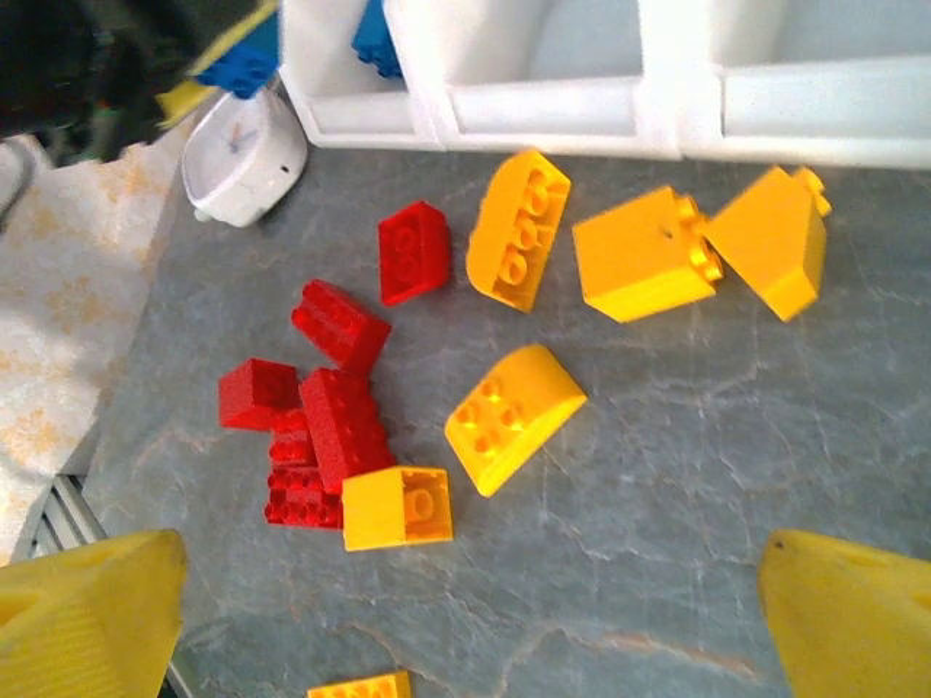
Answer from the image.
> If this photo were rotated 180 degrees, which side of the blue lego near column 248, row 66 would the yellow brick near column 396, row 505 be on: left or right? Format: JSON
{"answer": "left"}
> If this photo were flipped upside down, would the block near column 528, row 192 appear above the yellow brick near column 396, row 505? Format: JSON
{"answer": "no"}
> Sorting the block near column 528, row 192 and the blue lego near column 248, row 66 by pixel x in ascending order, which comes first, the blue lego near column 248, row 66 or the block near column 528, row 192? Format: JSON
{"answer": "the blue lego"}
